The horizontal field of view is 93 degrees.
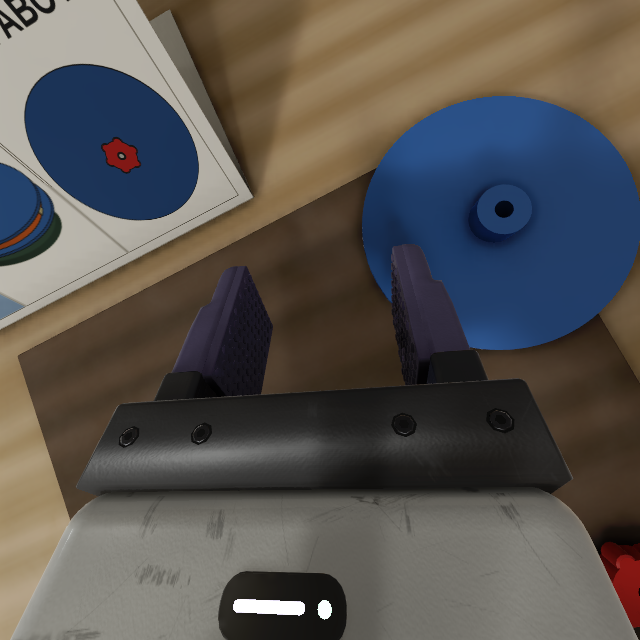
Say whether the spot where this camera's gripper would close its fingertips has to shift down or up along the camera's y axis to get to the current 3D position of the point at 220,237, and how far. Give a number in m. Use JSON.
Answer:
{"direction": "up", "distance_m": 0.054}

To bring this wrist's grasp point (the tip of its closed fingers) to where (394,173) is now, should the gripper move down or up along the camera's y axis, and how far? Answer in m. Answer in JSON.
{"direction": "up", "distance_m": 0.092}

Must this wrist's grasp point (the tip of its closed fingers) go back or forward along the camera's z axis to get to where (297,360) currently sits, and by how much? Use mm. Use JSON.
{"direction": "forward", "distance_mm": 91}

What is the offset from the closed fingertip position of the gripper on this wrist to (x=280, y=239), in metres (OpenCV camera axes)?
(-0.032, -0.049, 0.100)

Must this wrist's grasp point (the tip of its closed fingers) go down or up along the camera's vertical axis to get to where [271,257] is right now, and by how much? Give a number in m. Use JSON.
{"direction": "up", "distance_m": 0.035}

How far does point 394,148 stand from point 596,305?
0.555ft

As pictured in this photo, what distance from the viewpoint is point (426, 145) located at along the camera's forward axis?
216 mm

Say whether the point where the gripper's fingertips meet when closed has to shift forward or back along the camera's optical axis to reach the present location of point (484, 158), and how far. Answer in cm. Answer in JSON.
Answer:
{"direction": "forward", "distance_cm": 7.9}

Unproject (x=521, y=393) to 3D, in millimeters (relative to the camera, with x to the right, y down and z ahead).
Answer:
(40, 15, 60)

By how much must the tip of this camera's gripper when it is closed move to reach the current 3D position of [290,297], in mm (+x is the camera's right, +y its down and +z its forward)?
(-24, -4, 95)

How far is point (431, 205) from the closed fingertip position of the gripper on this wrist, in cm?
13.0

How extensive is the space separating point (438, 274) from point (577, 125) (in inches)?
5.28

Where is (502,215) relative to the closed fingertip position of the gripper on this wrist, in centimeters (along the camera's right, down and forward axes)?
(12.0, -5.8, 7.3)

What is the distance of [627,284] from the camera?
0.666 ft

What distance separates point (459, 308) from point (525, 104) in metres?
0.148

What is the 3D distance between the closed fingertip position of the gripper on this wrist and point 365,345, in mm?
95

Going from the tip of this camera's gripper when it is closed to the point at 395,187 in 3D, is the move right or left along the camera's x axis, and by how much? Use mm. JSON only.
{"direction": "right", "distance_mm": 52}

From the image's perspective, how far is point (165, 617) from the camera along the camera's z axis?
46mm

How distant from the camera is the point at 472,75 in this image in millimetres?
227

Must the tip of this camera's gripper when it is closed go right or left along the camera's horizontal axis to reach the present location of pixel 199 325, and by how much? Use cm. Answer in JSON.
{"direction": "left", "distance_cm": 4.2}
